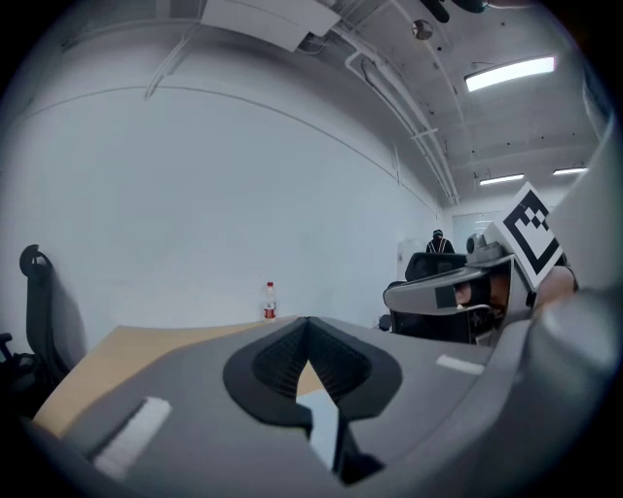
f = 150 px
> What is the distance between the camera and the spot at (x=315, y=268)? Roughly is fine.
About 96 centimetres.
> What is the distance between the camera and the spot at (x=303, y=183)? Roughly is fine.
About 91 centimetres.
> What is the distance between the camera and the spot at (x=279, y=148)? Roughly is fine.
About 81 centimetres.
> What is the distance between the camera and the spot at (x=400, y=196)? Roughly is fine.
About 177 centimetres.
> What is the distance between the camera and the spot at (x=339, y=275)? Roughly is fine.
About 108 centimetres.
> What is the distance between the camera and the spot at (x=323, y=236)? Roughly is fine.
About 100 centimetres.
